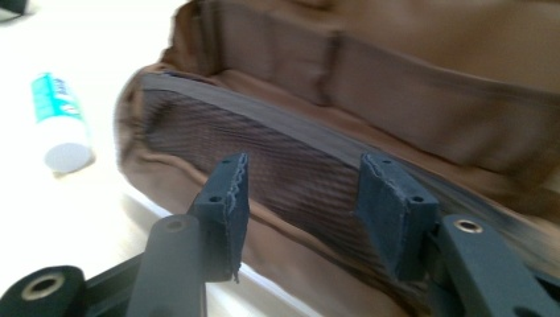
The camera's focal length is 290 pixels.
The tube at pixel [58, 119] has a depth from the camera of 0.180 m.
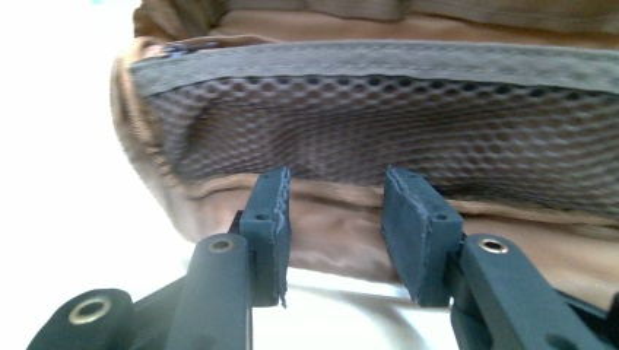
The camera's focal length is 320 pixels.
The spot at [562, 165] has a depth from the camera of 0.087 m.
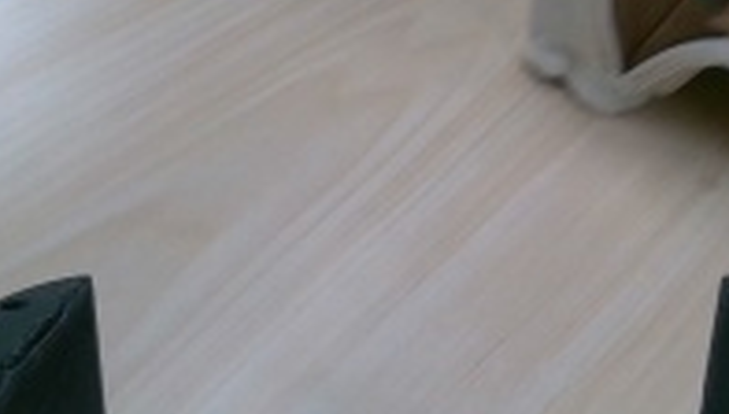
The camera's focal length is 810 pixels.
The spot at [301, 393] has a depth from the camera of 0.187 m.
